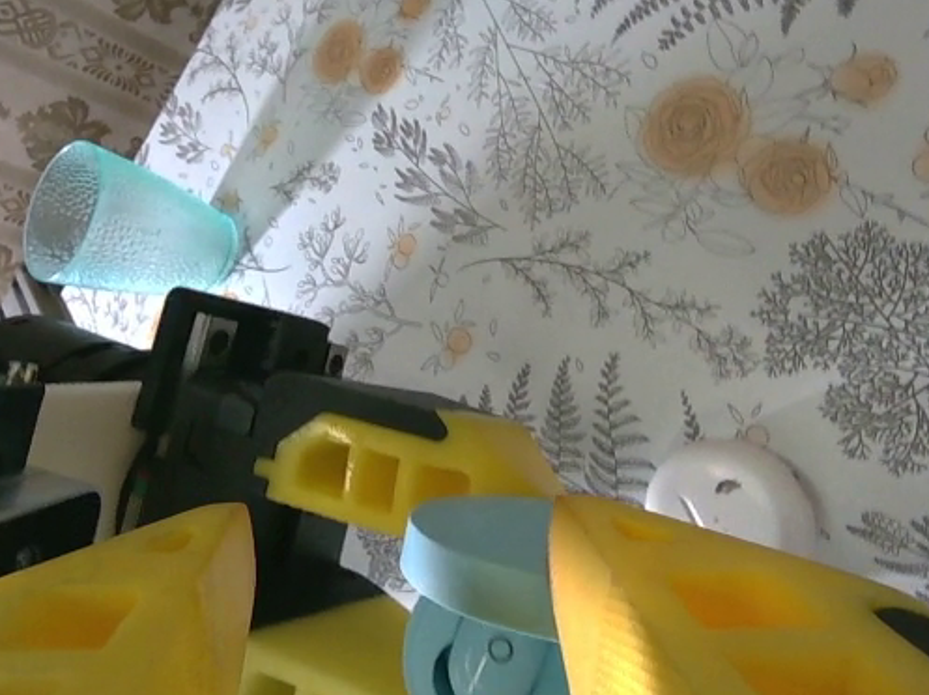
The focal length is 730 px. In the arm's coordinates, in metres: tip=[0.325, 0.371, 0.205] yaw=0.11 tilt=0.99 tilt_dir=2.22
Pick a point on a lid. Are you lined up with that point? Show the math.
Lid: pixel (492, 567)
Going straight down, the gripper lands at: (468, 534)
Gap right in the picture: about 0.004 m
Gap up in the picture: about -0.004 m
Picture right, in the arm's axes = (cos(yaw), sin(yaw)) = (cos(0.11), sin(0.11)) = (0.994, 0.110)
Picture up, in the arm's axes = (-sin(yaw), cos(yaw)) = (-0.110, 0.994)
Move = gap right * picture right + gap up * picture up = 0.004 * (0.994, 0.110) + (-0.004) * (-0.110, 0.994) = (0.004, -0.004) m
Target = tip + move = (0.325, 0.371) + (0.004, -0.004) = (0.329, 0.367) m
Length of the move = sqrt(0.004^2 + (-0.004)^2) = 0.006 m
Lined up (within 0.02 m)? 0.006 < 0.02, so yes
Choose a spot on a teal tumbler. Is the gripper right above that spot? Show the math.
Teal tumbler: pixel (128, 225)
Going straight down, the gripper lands at: (468, 534)
Gap right in the picture: about -0.255 m
Gap up in the picture: about 0.151 m
Picture right, in the arm's axes = (cos(yaw), sin(yaw)) = (cos(0.11), sin(0.11)) = (0.994, 0.110)
Picture up, in the arm's axes = (-sin(yaw), cos(yaw)) = (-0.110, 0.994)
Move = gap right * picture right + gap up * picture up = -0.255 * (0.994, 0.110) + 0.151 * (-0.110, 0.994) = (-0.270, 0.122) m
Target = tip + move = (0.325, 0.371) + (-0.270, 0.122) = (0.055, 0.493) m
Length of the move = sqrt((-0.270)^2 + 0.122^2) = 0.296 m
Lined up (within 0.02 m)? 0.296 >= 0.02, so no
